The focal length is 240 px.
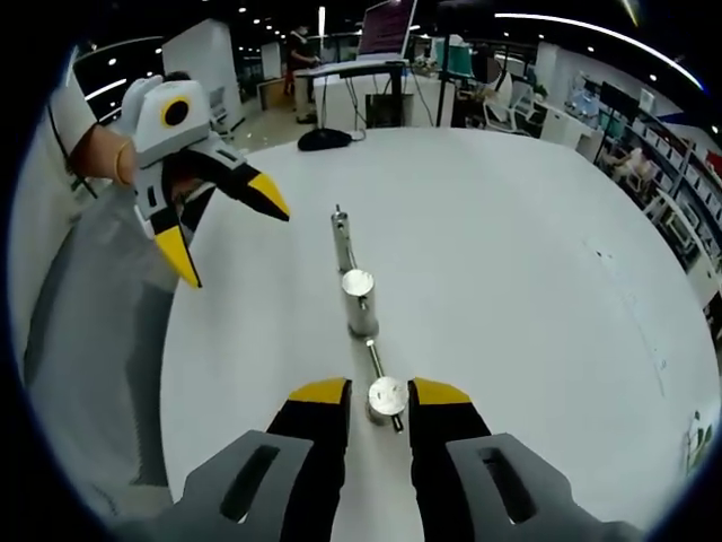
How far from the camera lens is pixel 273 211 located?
0.574 feet

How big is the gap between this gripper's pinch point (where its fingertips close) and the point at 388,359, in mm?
53

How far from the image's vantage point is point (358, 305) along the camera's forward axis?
14.6cm

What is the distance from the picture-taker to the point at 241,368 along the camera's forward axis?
6.64 inches

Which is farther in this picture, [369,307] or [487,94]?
[487,94]

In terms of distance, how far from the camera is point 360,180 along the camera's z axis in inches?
13.39

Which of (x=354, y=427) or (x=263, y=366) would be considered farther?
(x=263, y=366)

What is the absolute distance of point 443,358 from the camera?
17.6 centimetres

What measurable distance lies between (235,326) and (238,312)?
0.052ft

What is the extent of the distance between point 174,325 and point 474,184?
452 millimetres

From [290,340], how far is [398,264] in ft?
0.408

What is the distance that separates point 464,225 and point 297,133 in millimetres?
3174

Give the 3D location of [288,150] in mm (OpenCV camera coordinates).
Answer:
(-180, -267, 438)

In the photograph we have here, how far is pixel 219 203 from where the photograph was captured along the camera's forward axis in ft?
1.065

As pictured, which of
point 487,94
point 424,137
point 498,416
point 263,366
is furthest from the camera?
point 487,94

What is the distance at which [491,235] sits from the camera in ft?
0.863

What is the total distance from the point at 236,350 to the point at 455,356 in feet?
0.610

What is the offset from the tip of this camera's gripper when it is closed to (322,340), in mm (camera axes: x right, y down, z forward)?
(-45, -9, 62)

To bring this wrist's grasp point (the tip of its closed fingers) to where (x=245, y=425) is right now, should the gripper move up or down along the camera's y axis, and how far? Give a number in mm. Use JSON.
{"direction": "down", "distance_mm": 54}

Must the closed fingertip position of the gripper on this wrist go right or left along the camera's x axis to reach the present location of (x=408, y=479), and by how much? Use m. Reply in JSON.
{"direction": "right", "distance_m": 0.021}

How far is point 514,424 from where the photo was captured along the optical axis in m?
0.136

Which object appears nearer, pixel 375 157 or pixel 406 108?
pixel 375 157

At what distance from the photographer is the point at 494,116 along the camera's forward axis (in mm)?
1605

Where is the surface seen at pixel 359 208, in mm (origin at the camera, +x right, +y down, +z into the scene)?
(-17, -86, 295)

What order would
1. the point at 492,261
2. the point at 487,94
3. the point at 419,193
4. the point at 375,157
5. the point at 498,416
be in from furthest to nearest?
the point at 487,94, the point at 375,157, the point at 419,193, the point at 492,261, the point at 498,416

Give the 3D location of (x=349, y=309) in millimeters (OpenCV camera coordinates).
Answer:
(-16, 23, 159)

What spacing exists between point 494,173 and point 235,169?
410 mm
